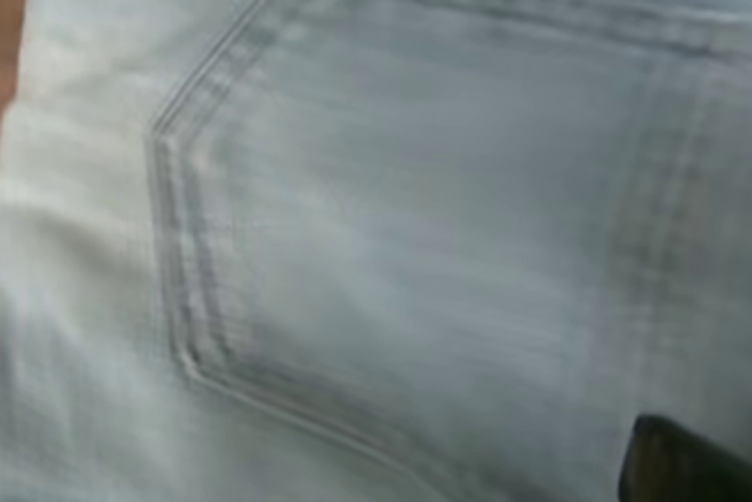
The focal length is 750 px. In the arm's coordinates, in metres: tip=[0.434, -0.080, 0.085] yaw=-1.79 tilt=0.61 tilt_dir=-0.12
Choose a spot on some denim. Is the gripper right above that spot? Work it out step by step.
Denim: at (500, 160)
Going straight down, the gripper lands at: (289, 376)
Error right in the picture ≈ 0.054 m
Error up in the picture ≈ 0.056 m
Picture right, in the arm's axes = (cos(yaw), sin(yaw)) = (cos(-1.79), sin(-1.79)) = (-0.217, -0.976)
Picture up, in the arm's axes = (-sin(yaw), cos(yaw)) = (0.976, -0.217)
Move = error right × picture right + error up × picture up = 0.054 × (-0.217, -0.976) + 0.056 × (0.976, -0.217) = (0.043, -0.065) m
New position = tip + move = (0.434, -0.080) + (0.043, -0.065) = (0.477, -0.145) m
Length of the move = √(0.043² + (-0.065)²) = 0.078 m
Lined up (within 0.02 m)? 0.078 ≥ 0.02, so no
